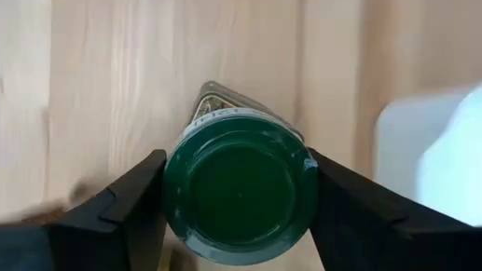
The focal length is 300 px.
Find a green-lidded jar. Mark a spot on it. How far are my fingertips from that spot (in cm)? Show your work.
Where the fingertips would meet: pixel (231, 167), depth ~ 11.0 cm
Green-lidded jar: pixel (241, 173), depth ~ 7.9 cm
Forward = object depth - fingertip depth = 7.9 - 11.0 = -3.1 cm
Right of the fingertips ~ 0.0 cm
Down from the fingertips ~ -0.4 cm
Total distance = sqrt(forward**2 + right**2 + down**2) = sqrt((-3.1)**2 + 0.0**2 + (-0.4)**2) = 3.1 cm
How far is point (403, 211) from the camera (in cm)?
6.2
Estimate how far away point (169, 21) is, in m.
0.228
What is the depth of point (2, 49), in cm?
22.7
